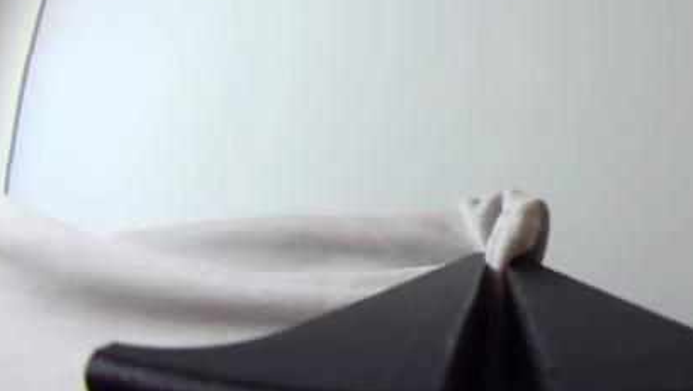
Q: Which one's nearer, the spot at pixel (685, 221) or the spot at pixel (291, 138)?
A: The spot at pixel (685, 221)
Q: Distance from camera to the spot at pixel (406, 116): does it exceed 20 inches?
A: Yes
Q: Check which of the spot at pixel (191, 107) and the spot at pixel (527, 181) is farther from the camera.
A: The spot at pixel (191, 107)
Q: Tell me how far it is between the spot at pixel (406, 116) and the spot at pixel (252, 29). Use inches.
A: 11.4 inches
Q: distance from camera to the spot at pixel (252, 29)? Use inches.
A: 32.6 inches
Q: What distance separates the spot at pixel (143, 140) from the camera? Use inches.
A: 35.6 inches
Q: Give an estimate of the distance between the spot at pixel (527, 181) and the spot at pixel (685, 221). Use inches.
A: 7.1 inches
